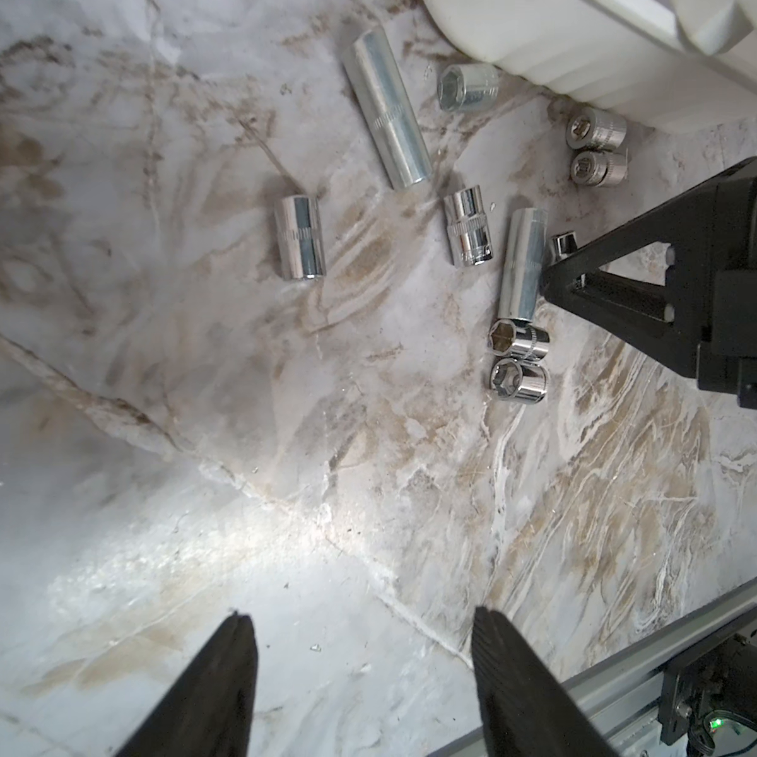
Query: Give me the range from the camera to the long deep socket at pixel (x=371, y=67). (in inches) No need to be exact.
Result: 6
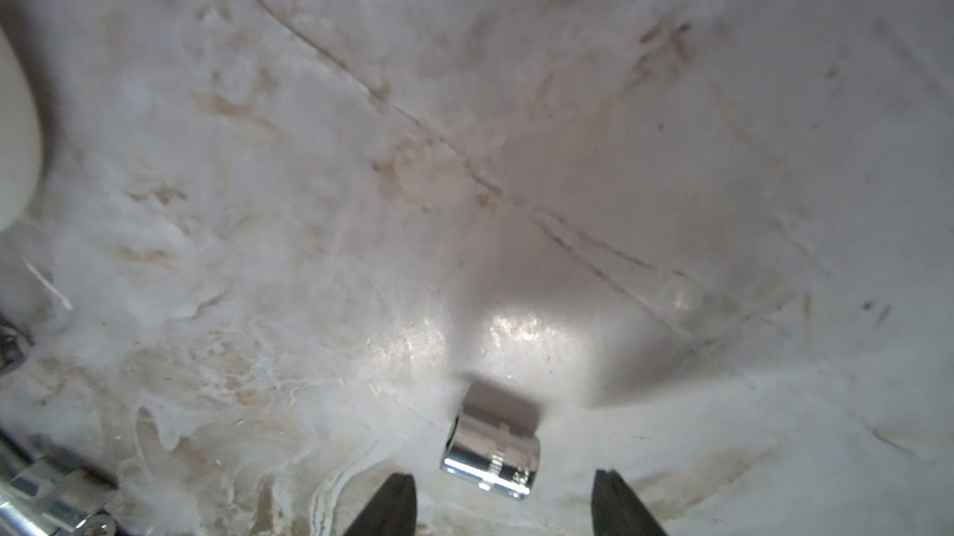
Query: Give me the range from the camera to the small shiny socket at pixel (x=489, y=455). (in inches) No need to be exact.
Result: 4
